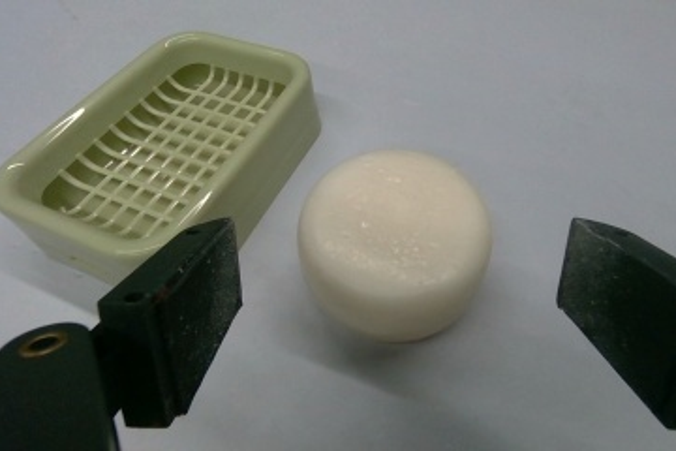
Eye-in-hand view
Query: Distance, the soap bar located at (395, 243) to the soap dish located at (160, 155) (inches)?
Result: 4.7 in
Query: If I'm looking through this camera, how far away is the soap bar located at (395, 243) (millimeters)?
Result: 127 mm
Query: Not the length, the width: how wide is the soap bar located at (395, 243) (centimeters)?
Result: 6.1 cm
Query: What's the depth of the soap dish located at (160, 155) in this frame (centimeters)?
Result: 18.0 cm
